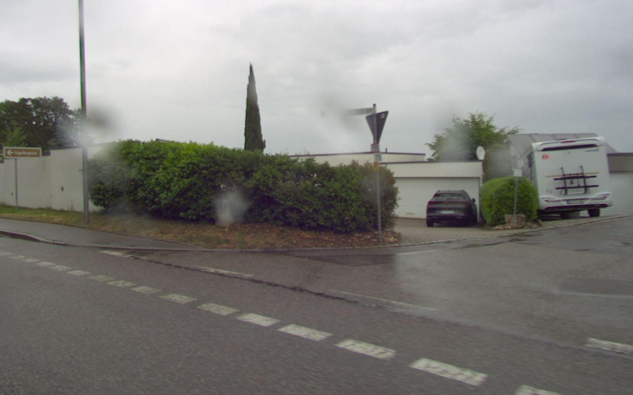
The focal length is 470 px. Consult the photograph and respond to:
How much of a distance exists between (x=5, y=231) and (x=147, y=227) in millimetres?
5244

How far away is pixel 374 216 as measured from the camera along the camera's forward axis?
435 inches

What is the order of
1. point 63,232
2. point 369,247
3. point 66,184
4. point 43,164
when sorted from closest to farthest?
point 369,247, point 63,232, point 66,184, point 43,164

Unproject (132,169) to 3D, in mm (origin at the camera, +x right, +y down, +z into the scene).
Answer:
(-5326, -789, 13142)

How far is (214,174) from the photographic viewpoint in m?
11.4

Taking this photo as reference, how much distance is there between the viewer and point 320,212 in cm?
1067

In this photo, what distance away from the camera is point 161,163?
12296mm

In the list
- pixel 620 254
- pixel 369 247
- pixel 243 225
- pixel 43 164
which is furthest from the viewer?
pixel 43 164

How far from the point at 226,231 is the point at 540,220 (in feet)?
30.9

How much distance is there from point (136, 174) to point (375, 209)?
21.9ft

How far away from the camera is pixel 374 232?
1104 centimetres

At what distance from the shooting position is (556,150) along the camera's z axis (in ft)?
57.6

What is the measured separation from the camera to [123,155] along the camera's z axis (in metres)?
13.9

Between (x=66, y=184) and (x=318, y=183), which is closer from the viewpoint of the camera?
(x=318, y=183)

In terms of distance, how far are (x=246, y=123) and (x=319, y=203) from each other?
20938 millimetres

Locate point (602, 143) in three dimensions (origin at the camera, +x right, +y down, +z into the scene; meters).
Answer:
(9.94, -1.85, 17.17)

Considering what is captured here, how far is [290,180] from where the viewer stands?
11243mm

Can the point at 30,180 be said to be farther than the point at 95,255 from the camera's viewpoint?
Yes

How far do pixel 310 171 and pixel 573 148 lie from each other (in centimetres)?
1137

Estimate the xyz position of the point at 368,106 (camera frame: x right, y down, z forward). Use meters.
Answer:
(1.17, -2.01, 10.69)

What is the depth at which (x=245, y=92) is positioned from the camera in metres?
30.5

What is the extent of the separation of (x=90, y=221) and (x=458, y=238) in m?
10.7

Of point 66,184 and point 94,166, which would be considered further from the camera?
point 66,184
